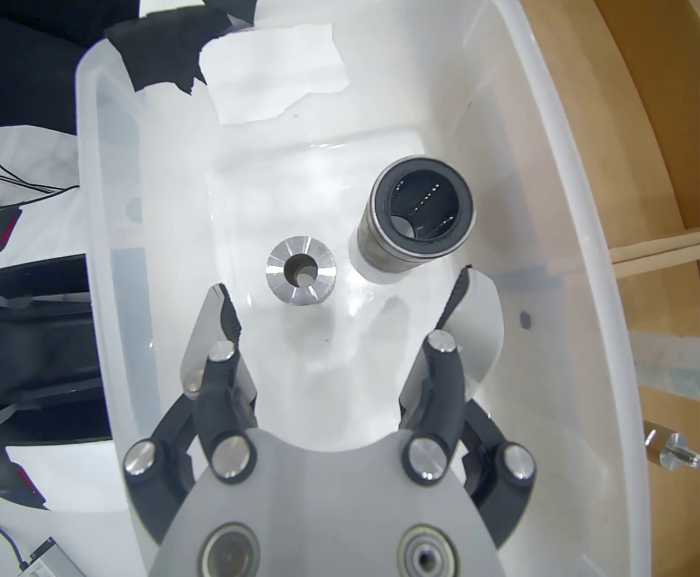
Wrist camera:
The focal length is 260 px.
depth reading for the point at column 307, row 278:
15.0 cm
the steel collet at column 302, row 269 distance from lens:
15.0 cm
deeper of the point at column 55, row 323 and the point at column 98, row 274:
The point at column 55, row 323
the point at column 553, row 480 distance to camera:
12.9 cm
the point at column 269, row 336 z-depth:
18.6 cm
spatial distance the point at column 307, row 278 to the point at column 221, row 195:
10.3 cm
